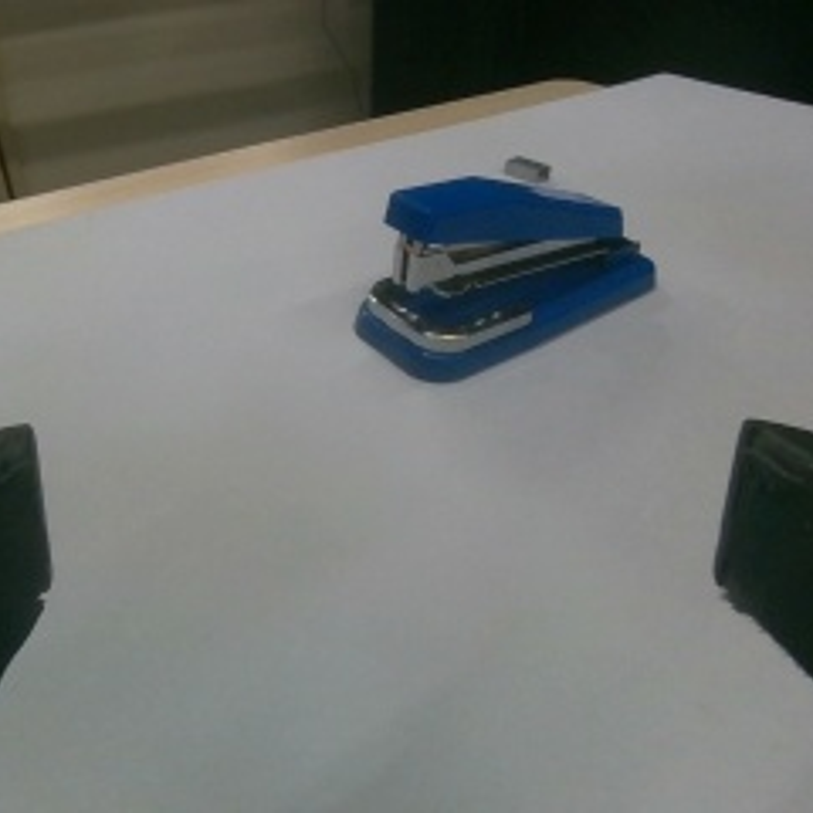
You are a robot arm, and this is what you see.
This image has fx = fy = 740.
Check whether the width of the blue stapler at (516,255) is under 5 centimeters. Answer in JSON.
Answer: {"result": false}
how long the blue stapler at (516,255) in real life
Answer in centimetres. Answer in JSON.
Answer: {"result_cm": 11.0}
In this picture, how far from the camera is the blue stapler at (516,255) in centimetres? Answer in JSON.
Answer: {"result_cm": 28.9}
